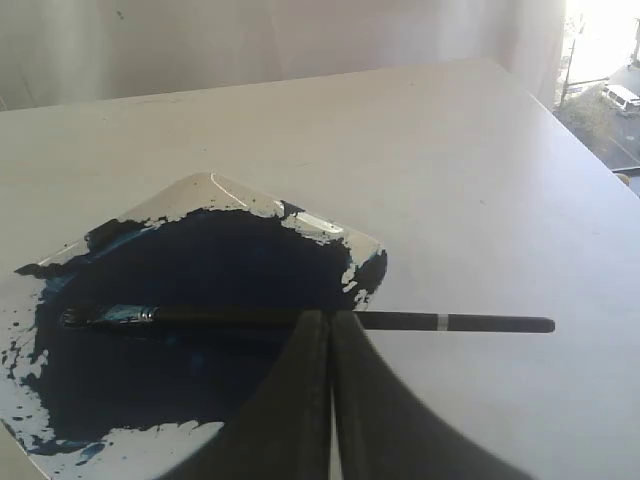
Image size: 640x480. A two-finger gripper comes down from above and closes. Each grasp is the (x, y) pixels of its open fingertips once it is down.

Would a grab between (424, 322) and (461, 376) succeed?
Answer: Yes

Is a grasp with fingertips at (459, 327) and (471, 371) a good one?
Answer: Yes

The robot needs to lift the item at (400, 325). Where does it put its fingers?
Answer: [[496, 308], [538, 376]]

